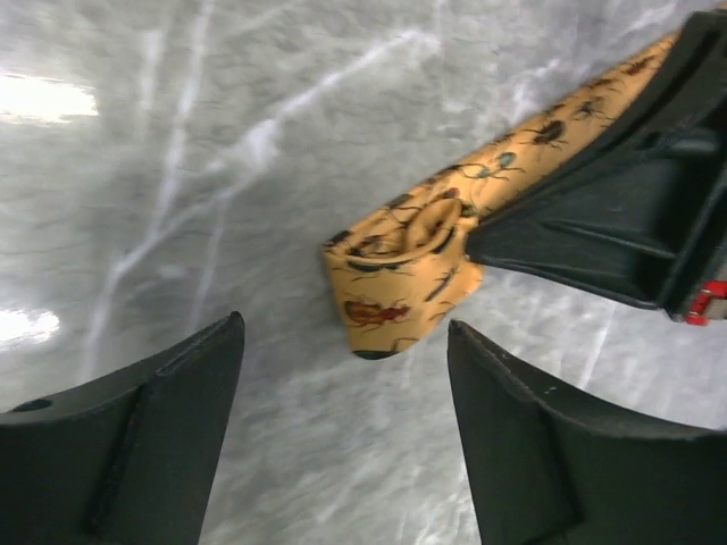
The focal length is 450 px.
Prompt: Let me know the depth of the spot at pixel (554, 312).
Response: Roughly 27 centimetres

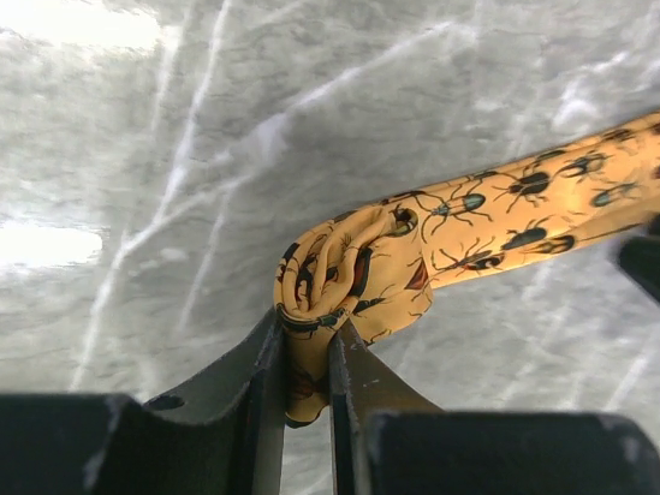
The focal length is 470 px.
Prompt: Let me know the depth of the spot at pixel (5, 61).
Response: Roughly 14 centimetres

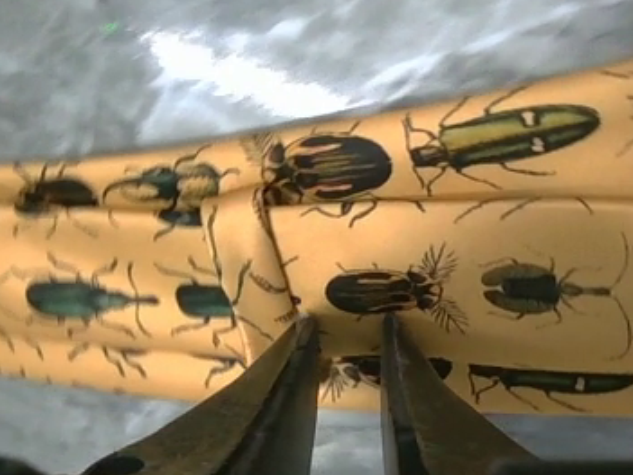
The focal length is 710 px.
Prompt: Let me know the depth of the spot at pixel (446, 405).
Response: Roughly 10 centimetres

